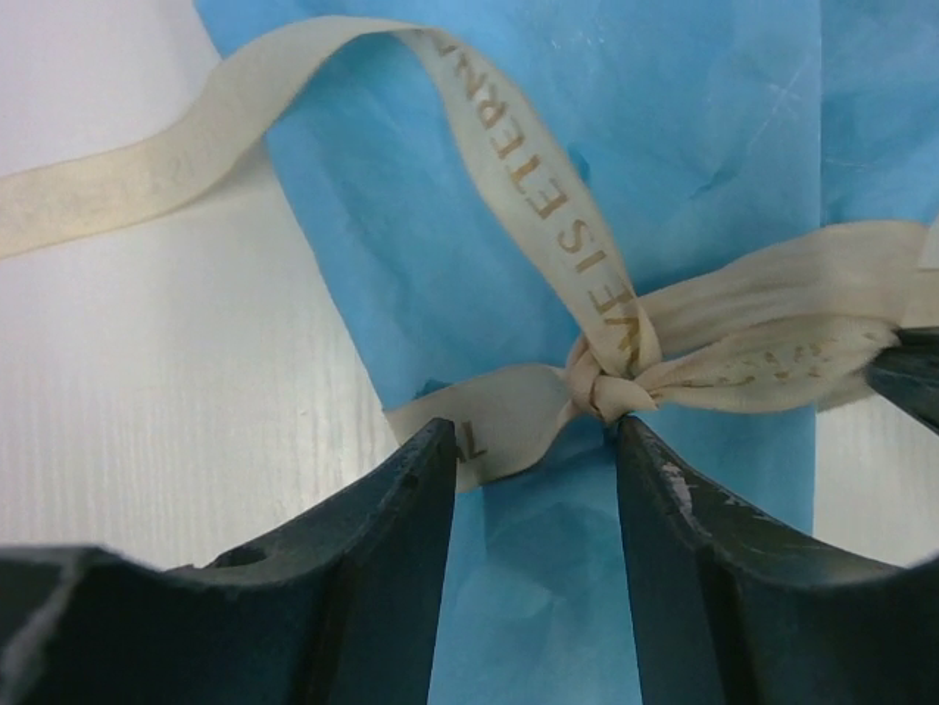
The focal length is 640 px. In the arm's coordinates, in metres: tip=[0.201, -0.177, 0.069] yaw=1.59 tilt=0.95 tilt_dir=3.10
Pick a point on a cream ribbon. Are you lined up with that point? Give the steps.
Cream ribbon: pixel (610, 384)
Going straight down, the gripper lands at: (532, 432)
Gap right in the image ≈ 0.016 m
Gap up in the image ≈ 0.011 m
Image right, in the arm's axes = (cos(yaw), sin(yaw)) = (cos(1.59), sin(1.59)) = (-0.019, 1.000)
Image up, in the arm's axes = (-sin(yaw), cos(yaw)) = (-1.000, -0.019)
Move = gap right × image right + gap up × image up = 0.016 × (-0.019, 1.000) + 0.011 × (-1.000, -0.019) = (-0.011, 0.016) m
Goal = tip + move = (0.201, -0.177) + (-0.011, 0.016) = (0.190, -0.161) m
Distance to move = √((-0.011)² + 0.016²) = 0.019 m
Lined up (within 0.02 m)? 0.019 < 0.02, so yes
